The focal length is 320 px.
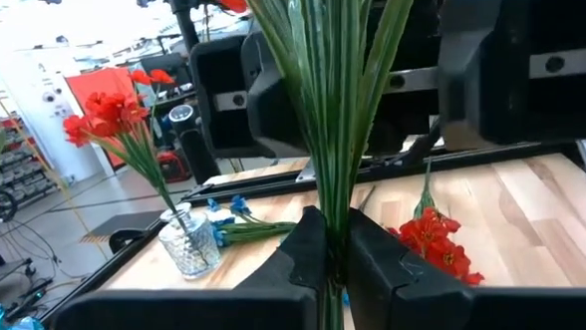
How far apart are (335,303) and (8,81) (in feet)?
19.116

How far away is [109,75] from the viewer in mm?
4550

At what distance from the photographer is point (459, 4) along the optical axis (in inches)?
4.43

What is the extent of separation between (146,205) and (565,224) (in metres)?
3.933

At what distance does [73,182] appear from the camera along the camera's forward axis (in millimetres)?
4980

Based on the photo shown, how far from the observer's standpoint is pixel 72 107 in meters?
4.822

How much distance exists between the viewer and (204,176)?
1.672 m

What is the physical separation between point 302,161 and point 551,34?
2.228 ft

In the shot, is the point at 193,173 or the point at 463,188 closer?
the point at 463,188

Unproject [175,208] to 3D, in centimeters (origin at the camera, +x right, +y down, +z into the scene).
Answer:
(-17.2, 6.5, 48.2)

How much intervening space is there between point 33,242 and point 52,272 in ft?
3.195

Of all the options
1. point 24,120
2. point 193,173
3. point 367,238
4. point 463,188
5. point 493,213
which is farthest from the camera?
point 24,120

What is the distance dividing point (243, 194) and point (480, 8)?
0.623 metres

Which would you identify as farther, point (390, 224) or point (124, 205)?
point (124, 205)

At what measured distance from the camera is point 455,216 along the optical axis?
42.3cm

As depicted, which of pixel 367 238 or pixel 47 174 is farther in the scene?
pixel 47 174

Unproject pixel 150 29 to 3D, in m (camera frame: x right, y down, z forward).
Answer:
(-1.960, -1.876, 4.512)

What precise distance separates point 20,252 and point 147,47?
295.1 centimetres

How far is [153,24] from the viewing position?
449.8 centimetres

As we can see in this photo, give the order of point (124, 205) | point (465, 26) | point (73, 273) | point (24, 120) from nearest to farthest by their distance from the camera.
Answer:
point (465, 26) → point (73, 273) → point (124, 205) → point (24, 120)

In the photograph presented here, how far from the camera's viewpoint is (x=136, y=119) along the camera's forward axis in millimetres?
453

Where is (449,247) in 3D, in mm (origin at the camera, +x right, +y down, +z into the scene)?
(144, 76, 289)

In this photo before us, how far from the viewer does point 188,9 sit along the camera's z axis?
99.7 cm
